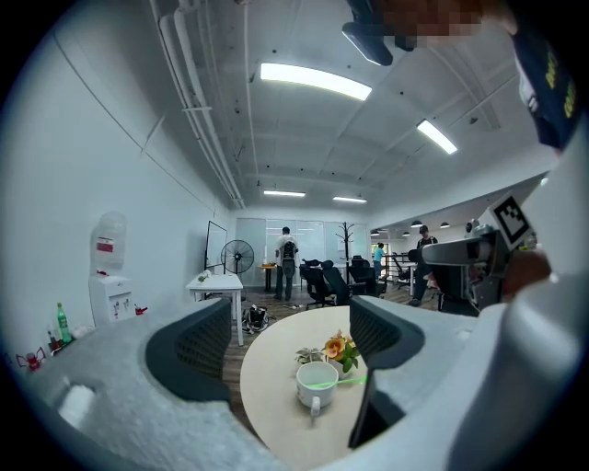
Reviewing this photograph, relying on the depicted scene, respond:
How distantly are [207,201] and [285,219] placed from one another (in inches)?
110.09

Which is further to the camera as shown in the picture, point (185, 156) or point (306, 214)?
point (306, 214)

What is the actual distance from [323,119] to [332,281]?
3.13m

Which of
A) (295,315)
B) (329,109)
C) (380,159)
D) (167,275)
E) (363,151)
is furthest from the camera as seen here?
(380,159)

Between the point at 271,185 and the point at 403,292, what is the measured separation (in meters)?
5.37

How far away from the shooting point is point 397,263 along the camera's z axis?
11.878 feet

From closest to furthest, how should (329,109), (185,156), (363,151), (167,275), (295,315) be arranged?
(295,315) → (167,275) → (185,156) → (329,109) → (363,151)

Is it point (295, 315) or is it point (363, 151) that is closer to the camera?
point (295, 315)

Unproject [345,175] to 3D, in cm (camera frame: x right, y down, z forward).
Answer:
(176.8, -200.0, 444.0)

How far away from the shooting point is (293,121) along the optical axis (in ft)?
8.08

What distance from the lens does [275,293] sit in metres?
3.73

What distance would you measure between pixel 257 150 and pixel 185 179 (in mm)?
2055

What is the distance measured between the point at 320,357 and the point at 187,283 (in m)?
2.66

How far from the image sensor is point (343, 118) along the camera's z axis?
230.1 cm

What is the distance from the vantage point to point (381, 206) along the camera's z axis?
5074mm

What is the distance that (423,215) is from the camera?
3.64 meters

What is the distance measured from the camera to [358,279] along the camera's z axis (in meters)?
2.23

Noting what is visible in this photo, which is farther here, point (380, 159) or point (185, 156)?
point (380, 159)

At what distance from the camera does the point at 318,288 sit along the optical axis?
2.42 m

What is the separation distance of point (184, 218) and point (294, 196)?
3.94 m

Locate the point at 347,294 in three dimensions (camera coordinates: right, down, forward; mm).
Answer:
(815, 952, 1957)

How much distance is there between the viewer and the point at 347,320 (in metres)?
0.69

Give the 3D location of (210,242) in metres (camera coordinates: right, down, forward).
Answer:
(-1.643, 0.184, 2.480)
